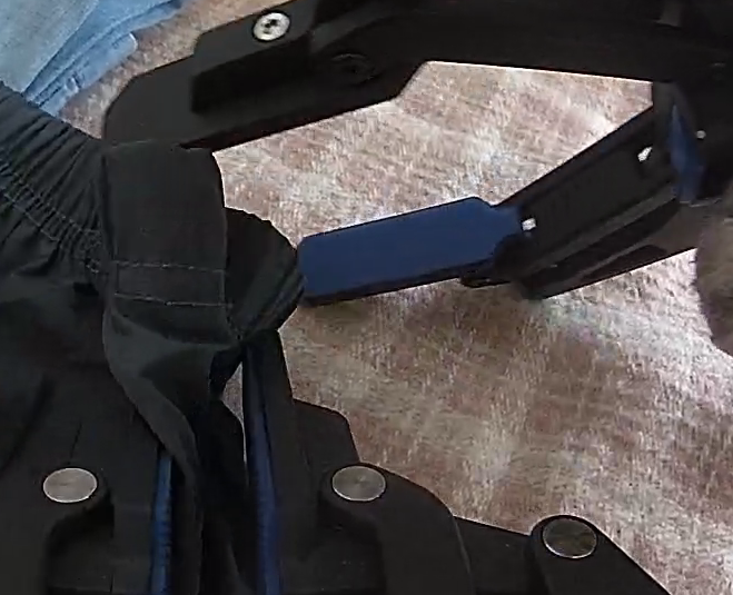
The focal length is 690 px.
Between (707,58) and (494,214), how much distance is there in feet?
0.242

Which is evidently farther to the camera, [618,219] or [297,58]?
[618,219]

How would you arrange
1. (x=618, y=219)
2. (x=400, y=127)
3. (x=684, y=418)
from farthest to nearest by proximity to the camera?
(x=400, y=127) → (x=684, y=418) → (x=618, y=219)

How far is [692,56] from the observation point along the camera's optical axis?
89mm

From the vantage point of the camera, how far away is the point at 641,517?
147mm

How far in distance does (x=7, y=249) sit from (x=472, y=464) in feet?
0.354

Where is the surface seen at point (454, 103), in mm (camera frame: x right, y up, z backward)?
(32, 66, -231)

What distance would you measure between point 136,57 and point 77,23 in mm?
42

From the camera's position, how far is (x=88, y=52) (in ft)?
0.576

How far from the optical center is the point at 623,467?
0.506 feet

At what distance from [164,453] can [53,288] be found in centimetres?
4.5

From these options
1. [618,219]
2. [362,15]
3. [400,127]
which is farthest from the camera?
[400,127]

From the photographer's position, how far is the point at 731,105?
97 millimetres

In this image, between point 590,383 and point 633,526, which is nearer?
point 633,526

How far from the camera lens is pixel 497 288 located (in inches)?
7.16

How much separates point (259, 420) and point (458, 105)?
0.171m

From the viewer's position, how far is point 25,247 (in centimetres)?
11.0

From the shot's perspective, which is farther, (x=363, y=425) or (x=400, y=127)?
(x=400, y=127)

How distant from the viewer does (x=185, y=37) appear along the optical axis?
0.759 feet

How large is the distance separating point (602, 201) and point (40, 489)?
0.125 meters

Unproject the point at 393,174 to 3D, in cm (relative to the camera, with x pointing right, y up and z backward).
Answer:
(0.8, 3.7, -20.5)

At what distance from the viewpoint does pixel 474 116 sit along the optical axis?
0.229m

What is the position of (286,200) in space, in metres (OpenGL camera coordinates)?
(-0.023, 0.028, -0.192)
